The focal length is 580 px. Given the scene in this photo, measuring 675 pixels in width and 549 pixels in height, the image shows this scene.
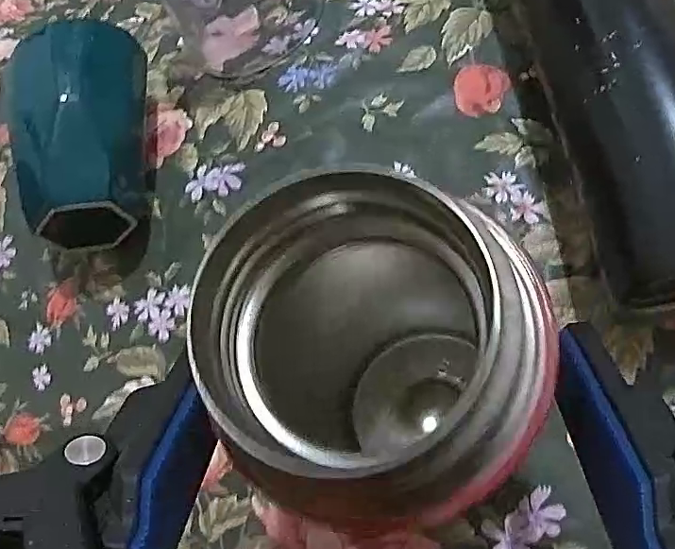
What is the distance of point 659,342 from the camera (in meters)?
0.172

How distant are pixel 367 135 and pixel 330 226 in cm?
15.7

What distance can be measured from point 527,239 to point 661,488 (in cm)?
13.9

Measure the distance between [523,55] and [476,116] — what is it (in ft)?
0.120

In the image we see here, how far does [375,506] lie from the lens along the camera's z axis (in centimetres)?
7.2

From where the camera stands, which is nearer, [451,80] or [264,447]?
[264,447]

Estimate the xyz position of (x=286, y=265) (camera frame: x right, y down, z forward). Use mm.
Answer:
(-7, -1, 85)

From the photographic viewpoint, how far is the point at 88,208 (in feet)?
0.718

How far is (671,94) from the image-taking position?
0.458 feet

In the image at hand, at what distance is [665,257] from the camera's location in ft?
0.430

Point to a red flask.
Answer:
[370,340]

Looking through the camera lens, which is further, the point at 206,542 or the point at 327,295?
the point at 206,542

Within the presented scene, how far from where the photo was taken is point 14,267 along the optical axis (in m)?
0.262

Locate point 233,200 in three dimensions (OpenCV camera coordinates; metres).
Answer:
(-0.043, -0.030, 0.238)

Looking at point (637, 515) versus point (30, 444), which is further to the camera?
point (30, 444)

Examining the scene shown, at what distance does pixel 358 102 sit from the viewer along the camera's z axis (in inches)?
9.42

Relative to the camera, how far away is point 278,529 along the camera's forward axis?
0.606 ft

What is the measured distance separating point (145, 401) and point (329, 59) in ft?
0.658
